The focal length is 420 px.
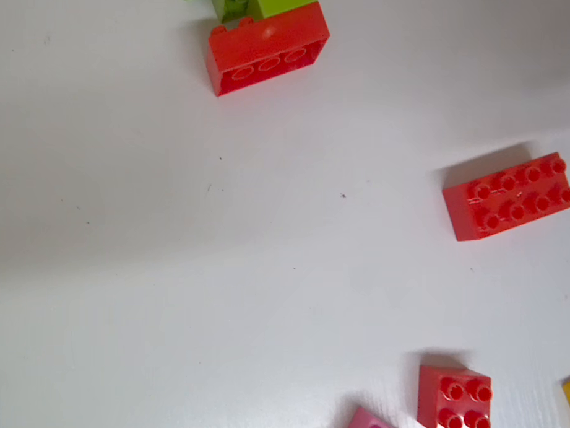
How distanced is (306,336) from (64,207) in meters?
0.158

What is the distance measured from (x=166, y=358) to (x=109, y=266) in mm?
60

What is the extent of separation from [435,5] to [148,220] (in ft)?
0.723

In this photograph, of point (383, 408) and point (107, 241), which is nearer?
point (107, 241)

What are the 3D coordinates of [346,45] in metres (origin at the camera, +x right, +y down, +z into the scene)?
(0.035, -0.096, 0.273)

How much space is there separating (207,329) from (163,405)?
47 mm

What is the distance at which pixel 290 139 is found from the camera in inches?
10.16

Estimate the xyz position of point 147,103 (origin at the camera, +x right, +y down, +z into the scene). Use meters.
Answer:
(-0.083, -0.061, 0.241)

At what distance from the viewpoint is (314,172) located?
10.19 inches

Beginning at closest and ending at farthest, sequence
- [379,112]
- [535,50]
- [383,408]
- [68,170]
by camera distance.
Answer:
[68,170], [383,408], [379,112], [535,50]

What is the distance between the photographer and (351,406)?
248 mm

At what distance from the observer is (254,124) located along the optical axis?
254 mm

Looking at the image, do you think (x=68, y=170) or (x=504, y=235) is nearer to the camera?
(x=68, y=170)

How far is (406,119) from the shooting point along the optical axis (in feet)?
0.904

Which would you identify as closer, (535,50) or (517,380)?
(517,380)

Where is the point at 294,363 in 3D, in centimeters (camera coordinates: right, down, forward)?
(0.4, 8.3, 24.3)

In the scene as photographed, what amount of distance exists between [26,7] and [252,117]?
14.6 cm

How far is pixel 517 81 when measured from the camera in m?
0.294

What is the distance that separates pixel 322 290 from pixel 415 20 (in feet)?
0.557

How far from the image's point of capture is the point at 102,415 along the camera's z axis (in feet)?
0.707

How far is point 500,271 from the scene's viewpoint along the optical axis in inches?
10.94

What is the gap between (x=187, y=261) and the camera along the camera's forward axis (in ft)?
0.774

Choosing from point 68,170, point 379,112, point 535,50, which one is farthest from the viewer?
point 535,50
